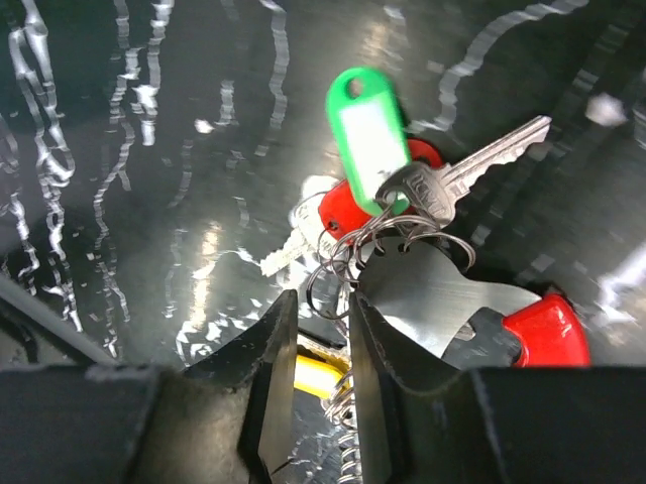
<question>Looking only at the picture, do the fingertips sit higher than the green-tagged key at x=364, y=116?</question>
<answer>no</answer>
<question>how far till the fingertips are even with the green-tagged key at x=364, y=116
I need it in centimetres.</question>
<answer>2.8 cm</answer>
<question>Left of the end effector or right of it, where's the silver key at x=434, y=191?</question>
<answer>right</answer>
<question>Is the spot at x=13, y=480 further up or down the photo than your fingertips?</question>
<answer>down</answer>
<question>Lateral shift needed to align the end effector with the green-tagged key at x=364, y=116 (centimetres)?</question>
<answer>right: 1.4 cm</answer>
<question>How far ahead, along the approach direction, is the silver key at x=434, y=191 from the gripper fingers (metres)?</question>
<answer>0.010 m</answer>
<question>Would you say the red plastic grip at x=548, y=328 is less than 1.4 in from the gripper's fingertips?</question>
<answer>no</answer>
